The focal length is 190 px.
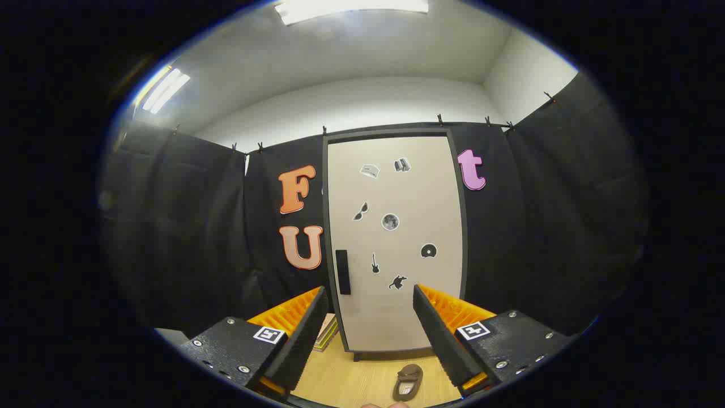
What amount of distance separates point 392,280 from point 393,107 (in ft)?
4.50

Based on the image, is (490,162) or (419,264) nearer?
(419,264)

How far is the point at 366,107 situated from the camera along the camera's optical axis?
1242mm

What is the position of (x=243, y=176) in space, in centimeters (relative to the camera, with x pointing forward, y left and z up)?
(108.8, 87.8, 28.4)

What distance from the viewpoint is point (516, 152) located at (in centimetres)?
79.2

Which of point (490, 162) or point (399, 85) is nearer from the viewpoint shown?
point (490, 162)

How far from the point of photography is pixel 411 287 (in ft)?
1.42

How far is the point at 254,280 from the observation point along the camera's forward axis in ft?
3.10

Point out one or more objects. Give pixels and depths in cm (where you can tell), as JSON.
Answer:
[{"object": "floor", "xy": [351, 379]}, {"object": "shut cabinet door", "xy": [395, 243], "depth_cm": 44.5}]

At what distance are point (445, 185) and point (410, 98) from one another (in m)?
1.24

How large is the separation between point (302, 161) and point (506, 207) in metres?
1.23

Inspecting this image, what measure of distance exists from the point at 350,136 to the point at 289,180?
69.5cm

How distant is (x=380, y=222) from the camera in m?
0.45

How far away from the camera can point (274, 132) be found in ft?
4.42

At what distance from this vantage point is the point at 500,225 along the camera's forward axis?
2.663 ft

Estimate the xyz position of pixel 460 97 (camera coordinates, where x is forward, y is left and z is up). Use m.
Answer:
(1.155, -0.804, 1.124)

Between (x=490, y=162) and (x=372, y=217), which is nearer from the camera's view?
(x=372, y=217)

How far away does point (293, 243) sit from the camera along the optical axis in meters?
1.01
